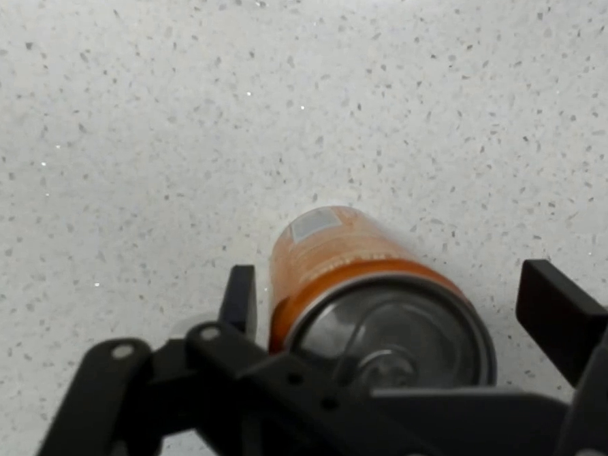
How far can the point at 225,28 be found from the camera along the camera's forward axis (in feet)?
0.670

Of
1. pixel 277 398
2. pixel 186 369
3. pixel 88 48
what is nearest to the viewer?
pixel 277 398

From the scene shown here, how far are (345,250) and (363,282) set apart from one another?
0.022 metres

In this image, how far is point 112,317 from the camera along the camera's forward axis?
0.725 feet

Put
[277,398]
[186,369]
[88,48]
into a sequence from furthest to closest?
[88,48]
[186,369]
[277,398]

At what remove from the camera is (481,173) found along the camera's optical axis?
223 millimetres

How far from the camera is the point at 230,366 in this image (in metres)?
0.102

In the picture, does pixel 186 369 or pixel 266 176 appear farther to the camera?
pixel 266 176

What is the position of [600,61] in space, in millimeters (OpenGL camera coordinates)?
(127, 71, -218)

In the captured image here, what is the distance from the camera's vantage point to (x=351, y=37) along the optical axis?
0.684ft

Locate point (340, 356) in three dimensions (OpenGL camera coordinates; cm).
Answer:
(1.0, -3.5, -13.4)

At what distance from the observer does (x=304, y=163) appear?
21.6 cm

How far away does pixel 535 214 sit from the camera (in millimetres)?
228

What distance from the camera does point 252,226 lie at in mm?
219

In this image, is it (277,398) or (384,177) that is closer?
(277,398)

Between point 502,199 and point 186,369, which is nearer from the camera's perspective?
point 186,369

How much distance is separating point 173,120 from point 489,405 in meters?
0.165

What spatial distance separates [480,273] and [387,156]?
0.228ft

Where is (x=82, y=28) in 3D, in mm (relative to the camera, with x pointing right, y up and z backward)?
(-89, 80, -200)

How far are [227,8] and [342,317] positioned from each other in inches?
5.46

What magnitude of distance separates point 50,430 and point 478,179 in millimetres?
192

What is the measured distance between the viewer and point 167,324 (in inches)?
8.80

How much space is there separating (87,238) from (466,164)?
6.63 inches
